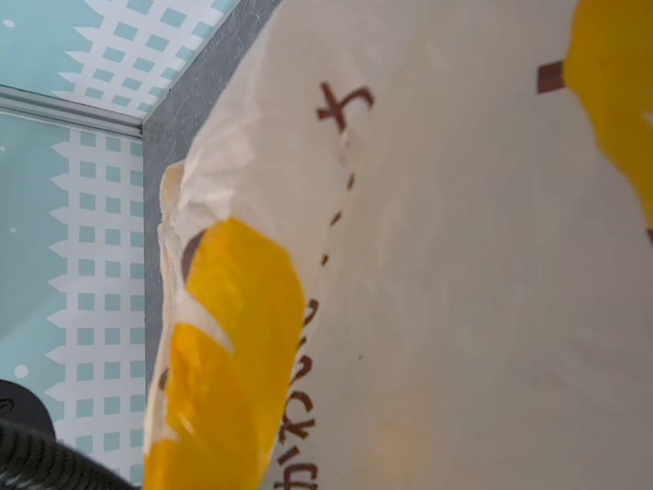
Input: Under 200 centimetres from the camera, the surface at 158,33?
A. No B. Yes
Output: B.
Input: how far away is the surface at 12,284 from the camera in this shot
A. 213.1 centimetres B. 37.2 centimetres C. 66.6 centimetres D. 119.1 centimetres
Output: C.
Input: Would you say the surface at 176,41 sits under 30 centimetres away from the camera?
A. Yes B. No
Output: B.
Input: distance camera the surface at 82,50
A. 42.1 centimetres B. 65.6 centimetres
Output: B.
